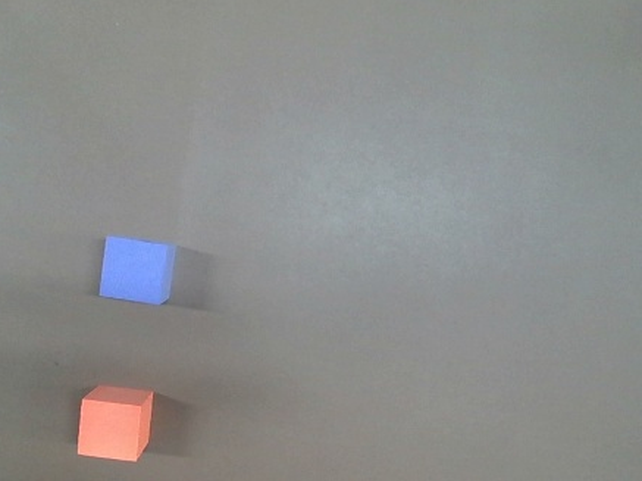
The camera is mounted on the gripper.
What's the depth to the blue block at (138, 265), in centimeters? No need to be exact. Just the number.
56

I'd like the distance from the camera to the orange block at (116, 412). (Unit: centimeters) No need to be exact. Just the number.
58

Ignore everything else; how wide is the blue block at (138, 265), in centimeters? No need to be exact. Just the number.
7

